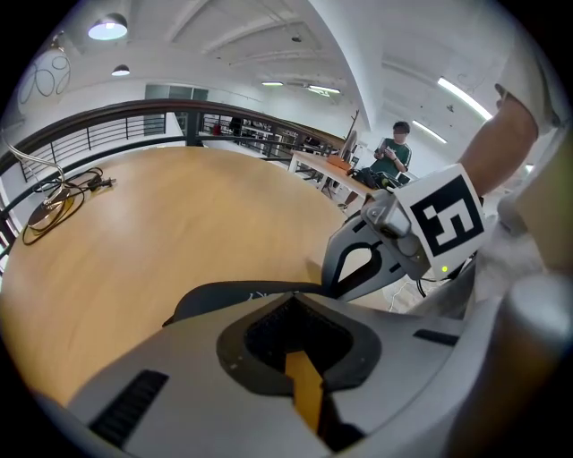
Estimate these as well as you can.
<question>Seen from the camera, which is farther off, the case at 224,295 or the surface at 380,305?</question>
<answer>The surface at 380,305.</answer>
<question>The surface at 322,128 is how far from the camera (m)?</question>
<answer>4.746 metres.</answer>
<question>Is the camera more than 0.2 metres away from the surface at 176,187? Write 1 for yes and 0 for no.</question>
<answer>1</answer>
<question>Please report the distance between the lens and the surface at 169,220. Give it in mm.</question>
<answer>190 millimetres.</answer>
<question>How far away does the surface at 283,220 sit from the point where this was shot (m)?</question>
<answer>0.296 metres.</answer>
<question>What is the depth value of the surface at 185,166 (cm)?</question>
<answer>35.1 centimetres.</answer>
